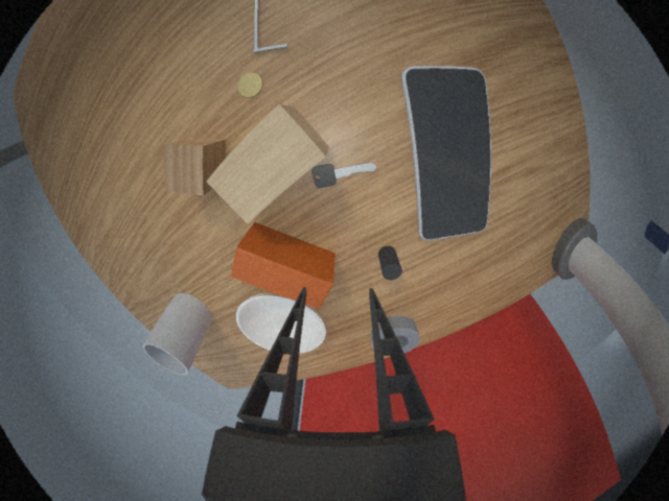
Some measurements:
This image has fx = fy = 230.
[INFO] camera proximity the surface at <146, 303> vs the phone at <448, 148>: The phone at <448, 148>.
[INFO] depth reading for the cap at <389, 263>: 7.6 inches.
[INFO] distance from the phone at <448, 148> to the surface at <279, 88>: 5.5 inches.
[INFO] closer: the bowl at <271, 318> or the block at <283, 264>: The block.
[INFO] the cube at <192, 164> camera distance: 5.6 inches.
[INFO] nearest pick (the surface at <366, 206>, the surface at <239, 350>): The surface at <366, 206>.
